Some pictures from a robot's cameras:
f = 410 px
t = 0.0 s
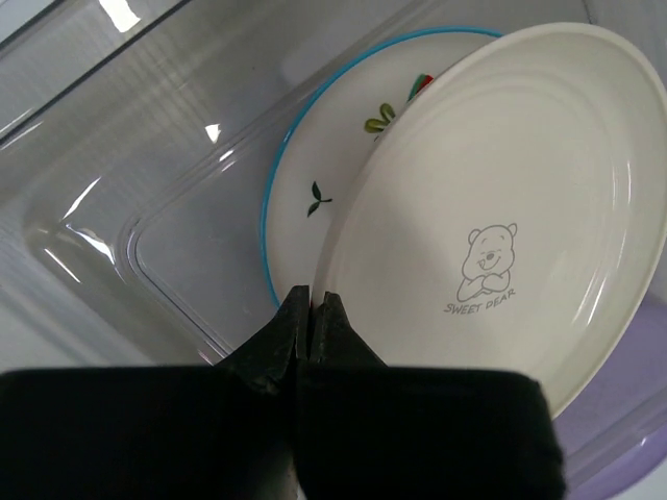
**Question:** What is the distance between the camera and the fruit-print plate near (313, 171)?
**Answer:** About 221 mm

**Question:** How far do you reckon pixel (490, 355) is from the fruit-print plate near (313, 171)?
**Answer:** About 132 mm

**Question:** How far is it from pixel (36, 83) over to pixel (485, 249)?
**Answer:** About 211 mm

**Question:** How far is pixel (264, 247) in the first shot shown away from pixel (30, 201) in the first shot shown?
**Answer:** About 114 mm

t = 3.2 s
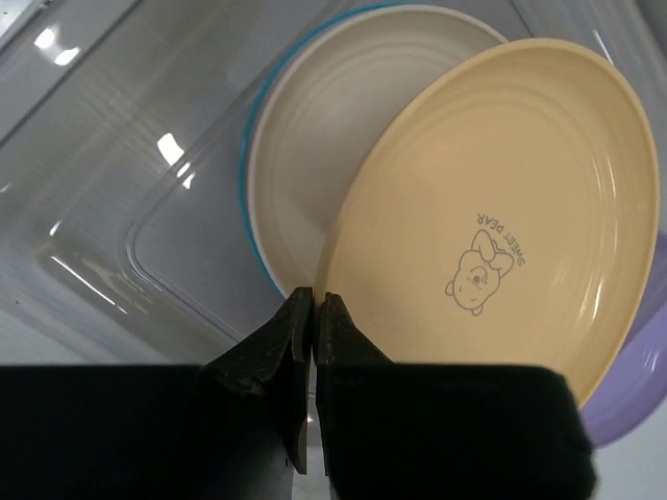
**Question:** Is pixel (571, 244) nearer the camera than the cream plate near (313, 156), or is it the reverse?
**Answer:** Pixel (571, 244)

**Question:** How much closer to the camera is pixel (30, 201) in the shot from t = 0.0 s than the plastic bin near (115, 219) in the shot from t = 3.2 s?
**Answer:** 34 mm

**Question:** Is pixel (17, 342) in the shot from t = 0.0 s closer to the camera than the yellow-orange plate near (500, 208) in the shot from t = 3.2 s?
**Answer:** No

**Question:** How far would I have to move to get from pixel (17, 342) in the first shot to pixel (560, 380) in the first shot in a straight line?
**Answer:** About 290 mm

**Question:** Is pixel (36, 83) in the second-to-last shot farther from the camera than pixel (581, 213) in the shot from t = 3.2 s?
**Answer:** No

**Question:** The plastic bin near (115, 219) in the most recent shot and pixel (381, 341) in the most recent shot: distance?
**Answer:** About 164 mm

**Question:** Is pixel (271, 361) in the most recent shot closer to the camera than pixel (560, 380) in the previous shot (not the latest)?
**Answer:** Yes

